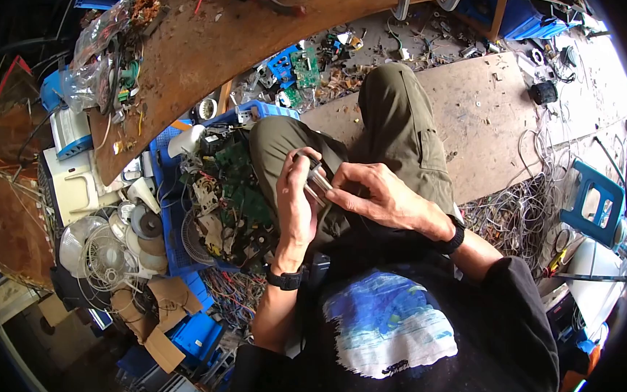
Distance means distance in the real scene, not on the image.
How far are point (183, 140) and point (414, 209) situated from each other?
75.6 centimetres

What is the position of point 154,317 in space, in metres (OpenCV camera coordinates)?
(-1.299, 1.034, 1.300)

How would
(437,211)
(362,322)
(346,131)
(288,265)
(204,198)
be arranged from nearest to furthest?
(362,322) → (437,211) → (288,265) → (204,198) → (346,131)

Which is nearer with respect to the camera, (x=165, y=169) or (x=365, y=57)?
(x=365, y=57)

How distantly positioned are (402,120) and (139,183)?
3.732 feet

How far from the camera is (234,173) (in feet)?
2.131

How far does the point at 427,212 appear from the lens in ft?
0.895

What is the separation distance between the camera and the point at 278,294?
1.103 ft

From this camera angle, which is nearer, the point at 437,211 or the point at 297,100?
the point at 437,211

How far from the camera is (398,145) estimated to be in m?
0.385

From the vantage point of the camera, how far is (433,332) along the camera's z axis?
0.658 ft

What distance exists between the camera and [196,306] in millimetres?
1228

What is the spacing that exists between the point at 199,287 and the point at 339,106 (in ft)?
5.232

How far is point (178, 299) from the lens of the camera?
3.924ft

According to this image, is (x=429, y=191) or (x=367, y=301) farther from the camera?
(x=429, y=191)

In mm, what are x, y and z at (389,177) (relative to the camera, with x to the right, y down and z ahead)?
(93, -22, 262)

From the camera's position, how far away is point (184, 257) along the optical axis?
1.080 m

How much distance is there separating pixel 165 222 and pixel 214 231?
1.880 ft

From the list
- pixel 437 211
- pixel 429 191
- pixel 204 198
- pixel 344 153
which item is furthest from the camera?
pixel 344 153

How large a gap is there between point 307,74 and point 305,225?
836 millimetres

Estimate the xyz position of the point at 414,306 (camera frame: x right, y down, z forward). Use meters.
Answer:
(0.139, 0.152, 0.256)

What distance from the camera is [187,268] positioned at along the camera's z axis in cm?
116.4

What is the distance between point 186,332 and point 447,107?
2413 millimetres
